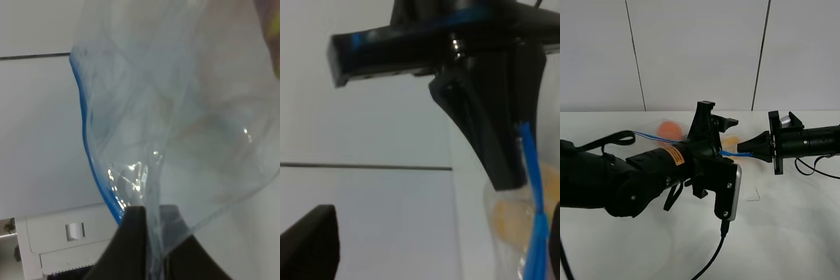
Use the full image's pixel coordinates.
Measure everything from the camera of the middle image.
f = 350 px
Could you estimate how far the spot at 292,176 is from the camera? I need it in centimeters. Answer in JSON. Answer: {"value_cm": 60.8}
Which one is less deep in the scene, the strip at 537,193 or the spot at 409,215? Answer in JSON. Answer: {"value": "strip at 537,193"}
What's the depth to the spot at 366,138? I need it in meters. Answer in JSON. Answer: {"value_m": 0.635}
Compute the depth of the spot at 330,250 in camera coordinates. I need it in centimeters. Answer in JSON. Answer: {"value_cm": 11.6}
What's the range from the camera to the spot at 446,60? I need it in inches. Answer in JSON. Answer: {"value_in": 7.6}
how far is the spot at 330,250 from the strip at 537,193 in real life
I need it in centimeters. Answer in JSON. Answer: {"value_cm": 14.3}
